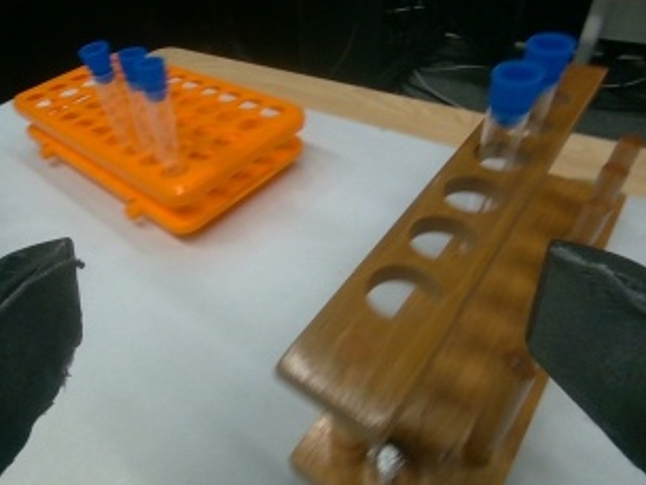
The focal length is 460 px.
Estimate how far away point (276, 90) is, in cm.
50.5
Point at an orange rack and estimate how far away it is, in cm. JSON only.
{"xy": [238, 126], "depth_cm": 31.9}
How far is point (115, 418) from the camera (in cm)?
21.7
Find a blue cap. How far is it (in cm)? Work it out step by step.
Location: (551, 45)
Endpoints: (550, 32), (550, 85)
Span in the image = 85 − 32 = 53 px
True span ≈ 2.1 cm
Distance from the camera = focal length × true span ÷ span in the image = 460 × 2.1 ÷ 53 = 18.2 cm
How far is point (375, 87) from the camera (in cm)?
163.4
